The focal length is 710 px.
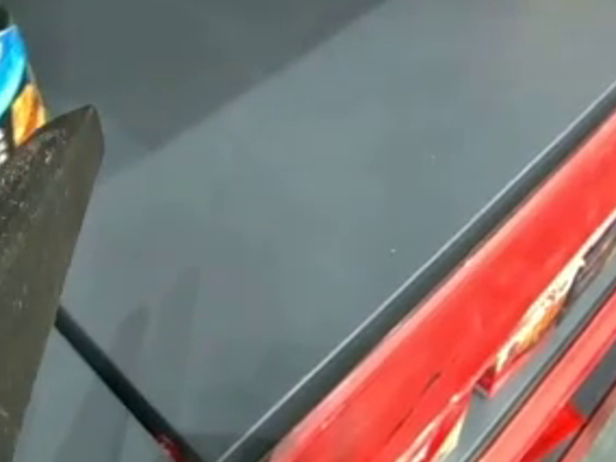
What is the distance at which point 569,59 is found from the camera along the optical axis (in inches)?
13.34

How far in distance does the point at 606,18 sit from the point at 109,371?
0.288 metres

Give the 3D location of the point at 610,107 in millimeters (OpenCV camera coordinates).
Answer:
(136, -56, 325)

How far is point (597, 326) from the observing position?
2.401 ft

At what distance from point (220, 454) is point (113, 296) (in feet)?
0.231

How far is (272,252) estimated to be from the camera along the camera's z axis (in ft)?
0.890

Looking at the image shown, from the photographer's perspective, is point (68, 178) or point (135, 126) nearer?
point (68, 178)

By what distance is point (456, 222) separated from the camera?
279 mm

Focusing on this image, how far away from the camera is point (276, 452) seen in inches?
8.84

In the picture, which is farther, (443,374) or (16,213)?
(443,374)

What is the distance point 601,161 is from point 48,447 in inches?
9.43

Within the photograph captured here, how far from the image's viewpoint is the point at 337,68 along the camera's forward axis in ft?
1.104

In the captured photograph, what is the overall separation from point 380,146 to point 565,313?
0.479 metres

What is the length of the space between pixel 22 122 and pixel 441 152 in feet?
0.537

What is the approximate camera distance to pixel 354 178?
0.963 feet

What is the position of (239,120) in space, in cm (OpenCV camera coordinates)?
(-3.0, -4.8, 31.5)

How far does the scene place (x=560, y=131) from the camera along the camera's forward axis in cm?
30.8

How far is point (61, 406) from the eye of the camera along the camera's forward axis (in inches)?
9.25

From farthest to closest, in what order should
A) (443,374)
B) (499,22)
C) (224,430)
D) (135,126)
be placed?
(499,22)
(135,126)
(443,374)
(224,430)

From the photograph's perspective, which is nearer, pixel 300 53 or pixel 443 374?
pixel 443 374

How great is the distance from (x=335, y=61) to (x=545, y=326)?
1.401 feet

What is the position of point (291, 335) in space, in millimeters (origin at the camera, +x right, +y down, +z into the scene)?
(-6, 35, 250)

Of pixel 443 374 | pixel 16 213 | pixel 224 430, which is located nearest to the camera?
pixel 16 213
